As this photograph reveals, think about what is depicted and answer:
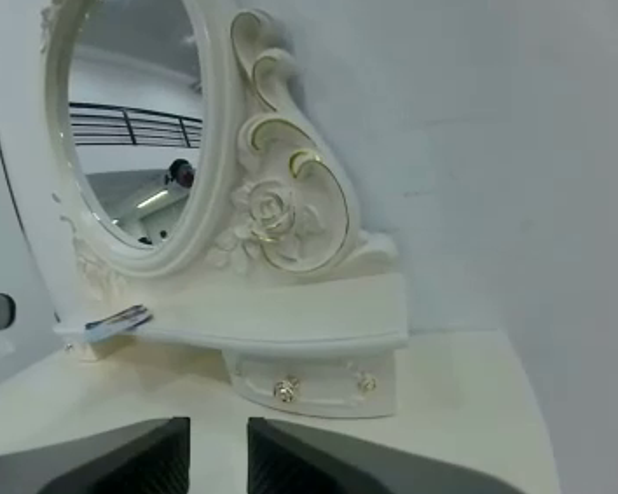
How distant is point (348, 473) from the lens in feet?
0.208

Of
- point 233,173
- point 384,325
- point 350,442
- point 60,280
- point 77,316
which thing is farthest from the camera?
point 60,280

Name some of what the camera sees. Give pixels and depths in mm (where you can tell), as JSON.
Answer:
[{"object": "mirror shelf", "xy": [254, 315]}, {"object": "small drawer", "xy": [320, 384], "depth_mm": 211}]

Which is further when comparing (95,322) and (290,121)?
(95,322)

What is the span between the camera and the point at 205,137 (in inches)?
12.04

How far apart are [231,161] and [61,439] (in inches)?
17.18

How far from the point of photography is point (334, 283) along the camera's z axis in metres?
0.308

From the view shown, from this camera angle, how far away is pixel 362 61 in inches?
10.89

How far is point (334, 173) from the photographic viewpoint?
0.284m

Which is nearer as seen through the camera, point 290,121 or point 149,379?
point 290,121

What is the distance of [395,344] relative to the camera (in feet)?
0.598

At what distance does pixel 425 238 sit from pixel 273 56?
25.2 cm

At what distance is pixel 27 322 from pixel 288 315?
1266 mm

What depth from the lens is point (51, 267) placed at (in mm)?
709

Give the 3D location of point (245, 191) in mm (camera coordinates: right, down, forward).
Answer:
(-75, -70, 321)

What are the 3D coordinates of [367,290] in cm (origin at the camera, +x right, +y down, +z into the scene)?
(5.9, 4.2, 27.2)

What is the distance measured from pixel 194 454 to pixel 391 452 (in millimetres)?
214

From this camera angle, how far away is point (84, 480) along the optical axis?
0.099ft
